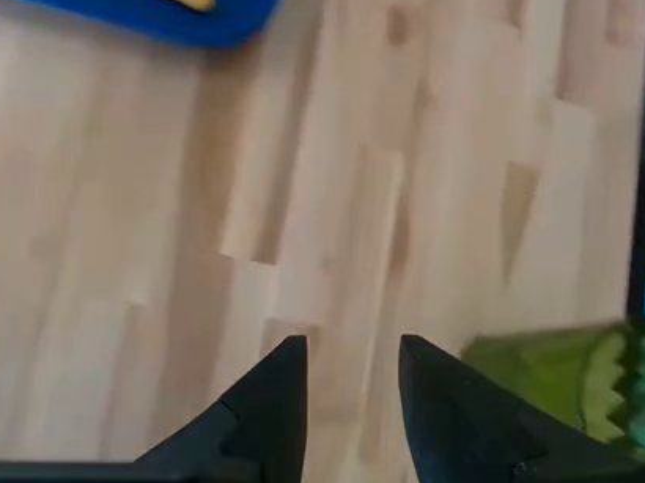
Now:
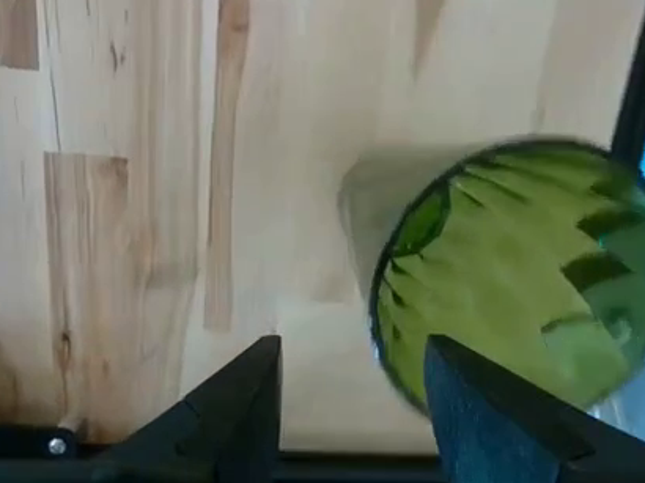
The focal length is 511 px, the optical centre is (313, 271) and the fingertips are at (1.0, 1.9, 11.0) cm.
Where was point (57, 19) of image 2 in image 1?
[294, 237]
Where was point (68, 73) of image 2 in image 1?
[295, 269]
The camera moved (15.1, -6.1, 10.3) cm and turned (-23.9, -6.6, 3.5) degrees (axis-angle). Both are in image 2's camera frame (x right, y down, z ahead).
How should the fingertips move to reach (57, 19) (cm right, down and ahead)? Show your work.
In image 1: (294, 237)
Lens distortion: small
With the camera's turn undone = (294, 237) rotated by (23.9, 6.6, -3.5) degrees = (346, 2)
Shift in x = 346 - 57 = 289 px
Pixels from centre = 346 - 313 = 33 px
Depth = (focal length * move right - pixels from centre * move ahead) / shift = (511 * 15.1 - 33 * 10.3) / 289 = (7716.1 - 339.9) / 289 = 7376.2 / 289 = 25.5 cm
Right of the camera: about -12.9 cm
Down from the camera: about -12.8 cm
Offset = (right, down, depth) - fingertips = (-12.9, -12.8, 25.5) - (1.0, 1.9, 11.0) = (-13.9, -14.7, 14.5) cm
Would closing now pinch that exact spot? no
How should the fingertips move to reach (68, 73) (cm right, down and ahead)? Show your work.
In image 1: (295, 269)
Lens distortion: small
With the camera's turn undone = (295, 269) rotated by (23.9, 6.6, -3.5) degrees = (349, 41)
Shift in x = 349 - 68 = 281 px
Pixels from centre = 349 - 313 = 36 px
Depth = (focal length * move right - pixels from centre * move ahead) / shift = (511 * 15.1 - 36 * 10.3) / 281 = (7716.1 - 370.8) / 281 = 7345.3 / 281 = 26.1 cm
Right of the camera: about -12.7 cm
Down from the camera: about -10.3 cm
Offset = (right, down, depth) - fingertips = (-12.7, -10.3, 26.1) - (1.0, 1.9, 11.0) = (-13.7, -12.2, 15.1) cm
Would closing now pinch that exact spot? no
